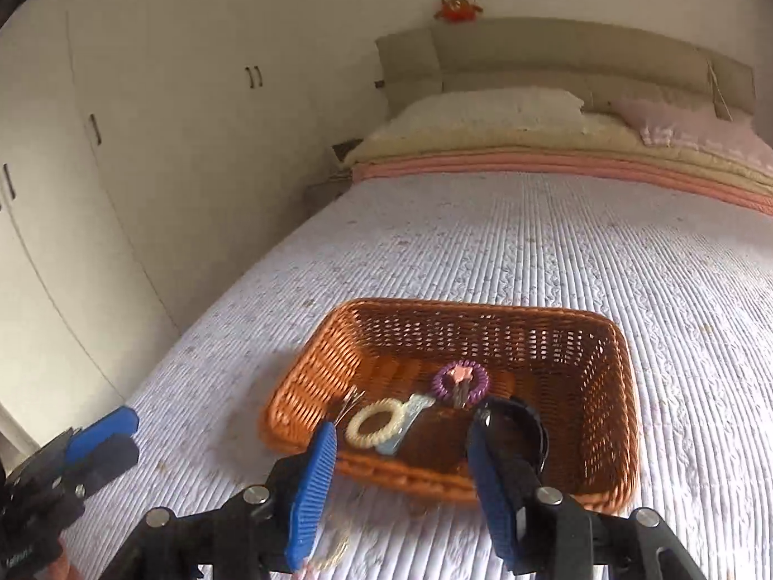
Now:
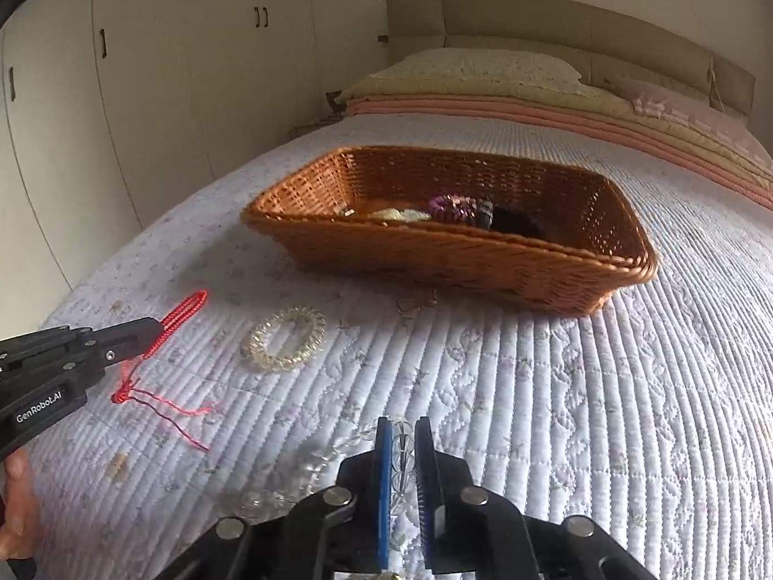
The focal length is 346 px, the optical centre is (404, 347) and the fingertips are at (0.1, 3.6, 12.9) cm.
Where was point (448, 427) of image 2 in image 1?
out of view
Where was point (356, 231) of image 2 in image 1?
[362, 476]
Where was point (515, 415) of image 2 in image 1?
out of view
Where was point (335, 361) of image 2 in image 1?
[361, 561]
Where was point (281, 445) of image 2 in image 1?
out of view
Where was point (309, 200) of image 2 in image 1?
[321, 379]
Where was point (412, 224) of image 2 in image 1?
[412, 464]
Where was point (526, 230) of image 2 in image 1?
[527, 439]
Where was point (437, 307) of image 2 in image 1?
[441, 511]
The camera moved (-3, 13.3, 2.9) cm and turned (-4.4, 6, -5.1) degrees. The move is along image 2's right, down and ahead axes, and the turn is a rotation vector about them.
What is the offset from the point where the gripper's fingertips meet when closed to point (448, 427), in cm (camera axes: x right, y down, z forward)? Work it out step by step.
Match in image 1: out of view, so can't triangulate
Depth: about 16.7 cm
Right of the camera: about 2.2 cm
Down from the camera: about 4.0 cm
From the fingertips = (right, down, depth) - fingertips = (2.2, 4.0, 16.7) - (0.1, 3.6, 12.9) = (2.1, 0.4, 3.8) cm
Between the fingers? no
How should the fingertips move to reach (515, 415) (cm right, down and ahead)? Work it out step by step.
Match in image 1: out of view, so can't triangulate
Depth: about 16.9 cm
Right of the camera: about 5.7 cm
Down from the camera: about 3.5 cm
From the fingertips = (right, down, depth) - fingertips = (5.7, 3.5, 16.9) - (0.1, 3.6, 12.9) = (5.6, -0.1, 4.0) cm
Between the fingers? no
